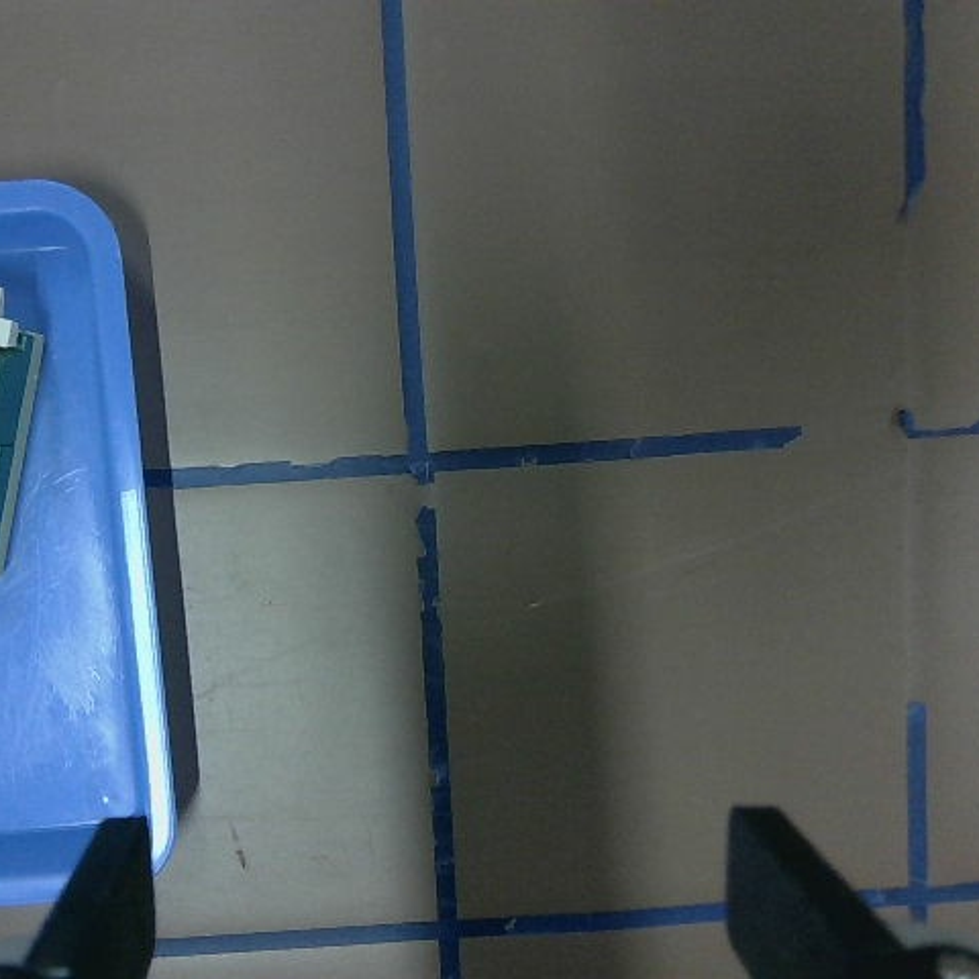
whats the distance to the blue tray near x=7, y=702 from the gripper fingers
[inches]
14.2

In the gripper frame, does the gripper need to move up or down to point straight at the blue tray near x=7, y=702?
down

